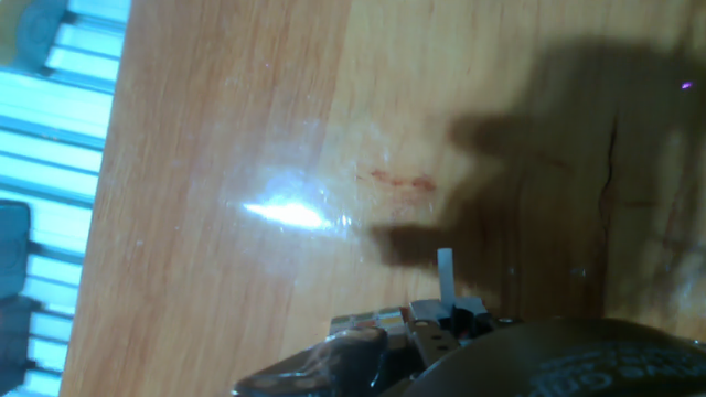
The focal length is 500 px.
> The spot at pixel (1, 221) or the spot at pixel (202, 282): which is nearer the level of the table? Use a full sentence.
The one that's lower is the spot at pixel (202, 282).
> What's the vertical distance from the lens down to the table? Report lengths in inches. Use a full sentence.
The lens's height over the table is 15.3 inches.
